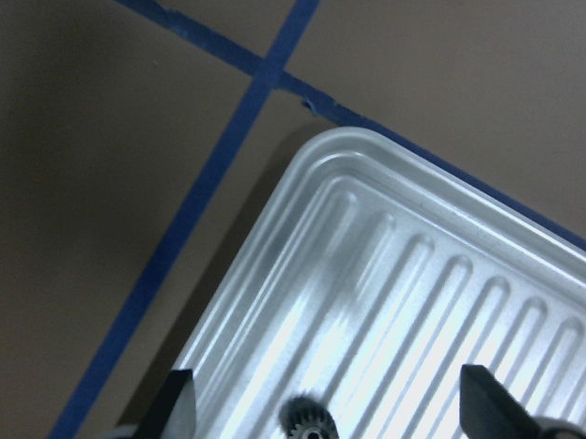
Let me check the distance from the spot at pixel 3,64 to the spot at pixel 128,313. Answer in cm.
12.1 centimetres
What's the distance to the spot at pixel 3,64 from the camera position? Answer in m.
0.188 metres
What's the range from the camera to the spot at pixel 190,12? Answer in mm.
195 millimetres
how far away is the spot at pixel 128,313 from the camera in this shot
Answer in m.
0.189 metres
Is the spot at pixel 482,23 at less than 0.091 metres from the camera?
No
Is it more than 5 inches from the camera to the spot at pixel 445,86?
Yes
